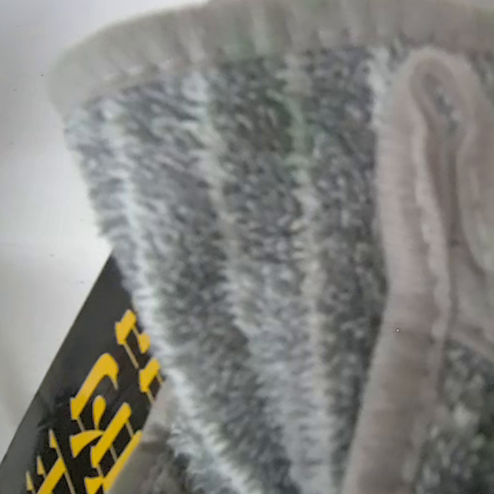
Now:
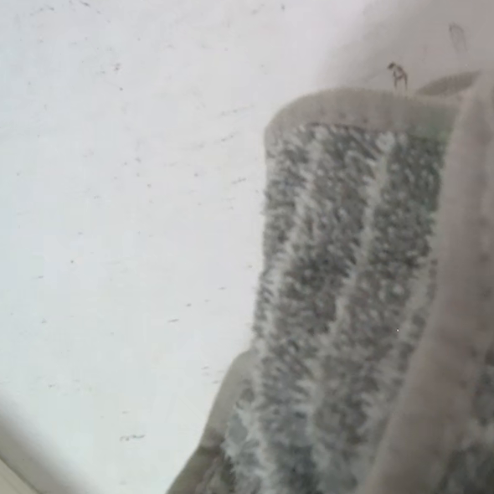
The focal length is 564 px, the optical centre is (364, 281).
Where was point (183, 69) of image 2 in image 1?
out of view
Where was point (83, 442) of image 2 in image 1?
out of view
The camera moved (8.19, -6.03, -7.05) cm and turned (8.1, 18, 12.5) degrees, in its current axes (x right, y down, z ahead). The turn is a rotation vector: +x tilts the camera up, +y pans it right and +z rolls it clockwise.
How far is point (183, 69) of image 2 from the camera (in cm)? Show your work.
In image 1: out of view, so can't triangulate
Estimated depth: about 17.5 cm
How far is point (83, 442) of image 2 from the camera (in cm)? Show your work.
In image 1: out of view, so can't triangulate
Estimated depth: about 17.7 cm
